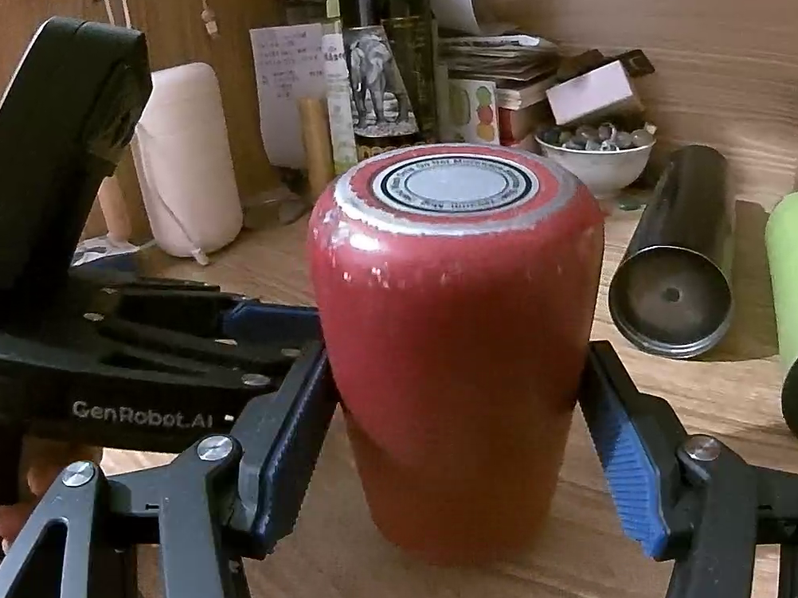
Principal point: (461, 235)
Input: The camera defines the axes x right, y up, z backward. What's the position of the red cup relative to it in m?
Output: (0.000, -0.023, -0.085)
